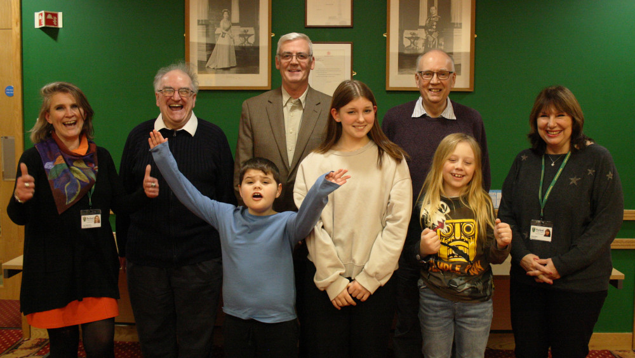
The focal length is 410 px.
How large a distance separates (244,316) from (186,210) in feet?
2.08

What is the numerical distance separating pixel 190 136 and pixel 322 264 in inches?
38.8

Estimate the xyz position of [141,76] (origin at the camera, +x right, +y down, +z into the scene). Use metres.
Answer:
(-1.37, -0.80, 3.17)

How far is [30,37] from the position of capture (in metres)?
3.18

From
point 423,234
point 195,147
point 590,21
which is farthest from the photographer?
point 590,21

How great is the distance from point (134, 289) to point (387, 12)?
2.52 meters

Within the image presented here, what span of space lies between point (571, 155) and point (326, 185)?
3.95 ft

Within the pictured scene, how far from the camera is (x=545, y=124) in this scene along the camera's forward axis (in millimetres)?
1923

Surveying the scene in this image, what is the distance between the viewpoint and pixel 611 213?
1.82 meters

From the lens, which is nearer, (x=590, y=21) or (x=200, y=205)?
(x=200, y=205)

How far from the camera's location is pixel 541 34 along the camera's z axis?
9.98 ft

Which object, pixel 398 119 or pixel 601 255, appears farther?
pixel 398 119

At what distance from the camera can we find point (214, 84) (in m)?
3.12

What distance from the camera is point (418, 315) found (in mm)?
1984

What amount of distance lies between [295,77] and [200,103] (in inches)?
48.4

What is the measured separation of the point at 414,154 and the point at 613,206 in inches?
36.0

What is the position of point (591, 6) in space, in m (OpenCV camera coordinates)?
(2.03, -1.28, 3.02)

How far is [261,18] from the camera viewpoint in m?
3.06

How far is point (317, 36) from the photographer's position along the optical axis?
10.1ft

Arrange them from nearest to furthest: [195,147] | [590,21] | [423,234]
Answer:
1. [423,234]
2. [195,147]
3. [590,21]

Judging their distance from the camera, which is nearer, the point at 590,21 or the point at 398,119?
the point at 398,119

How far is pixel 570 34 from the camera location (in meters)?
3.04

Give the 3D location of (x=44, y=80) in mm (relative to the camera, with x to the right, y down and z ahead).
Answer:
(-2158, -777, 3215)
